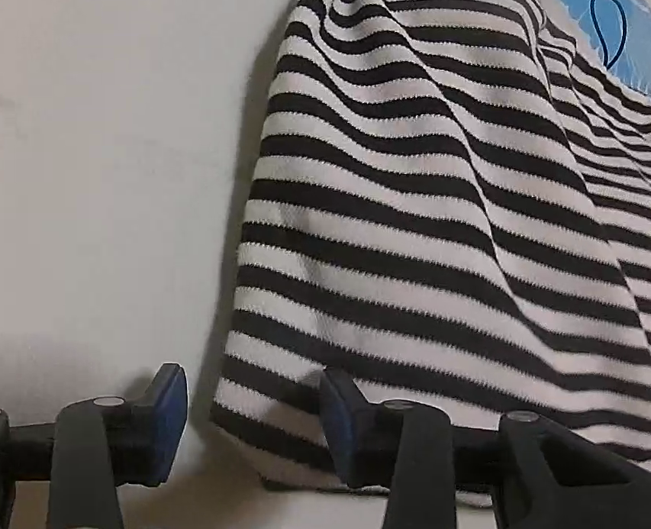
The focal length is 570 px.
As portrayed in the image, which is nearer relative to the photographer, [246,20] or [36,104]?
[36,104]

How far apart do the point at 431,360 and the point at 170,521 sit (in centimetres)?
9.5

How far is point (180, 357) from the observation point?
0.184 m

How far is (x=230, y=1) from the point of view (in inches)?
8.53

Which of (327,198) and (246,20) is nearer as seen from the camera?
(327,198)

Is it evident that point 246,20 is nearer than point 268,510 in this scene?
No

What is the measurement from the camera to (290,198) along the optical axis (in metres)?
0.171

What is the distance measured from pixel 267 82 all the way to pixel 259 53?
0.014 m

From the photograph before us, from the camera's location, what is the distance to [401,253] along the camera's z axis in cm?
16.8

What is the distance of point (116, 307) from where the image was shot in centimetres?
17.6

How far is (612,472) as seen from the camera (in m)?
0.076

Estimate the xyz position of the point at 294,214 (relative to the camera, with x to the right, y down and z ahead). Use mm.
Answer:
(-9, -15, 170)

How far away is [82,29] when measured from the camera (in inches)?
7.13

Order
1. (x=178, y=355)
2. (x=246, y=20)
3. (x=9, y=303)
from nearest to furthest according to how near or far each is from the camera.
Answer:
(x=9, y=303)
(x=178, y=355)
(x=246, y=20)

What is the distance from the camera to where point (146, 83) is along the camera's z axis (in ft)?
0.630

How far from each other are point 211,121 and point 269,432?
0.115 metres

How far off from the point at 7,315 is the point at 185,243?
66 mm

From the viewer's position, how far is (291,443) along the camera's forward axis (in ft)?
0.530

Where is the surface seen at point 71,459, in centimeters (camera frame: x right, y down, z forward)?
(-3.8, 3.0, 7.6)

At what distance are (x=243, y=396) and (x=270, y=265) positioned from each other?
4.0cm

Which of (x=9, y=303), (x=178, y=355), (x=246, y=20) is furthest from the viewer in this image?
(x=246, y=20)

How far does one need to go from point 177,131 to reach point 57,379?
3.83 inches

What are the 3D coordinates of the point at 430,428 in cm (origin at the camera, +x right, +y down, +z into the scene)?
(1.8, 2.8, 9.3)
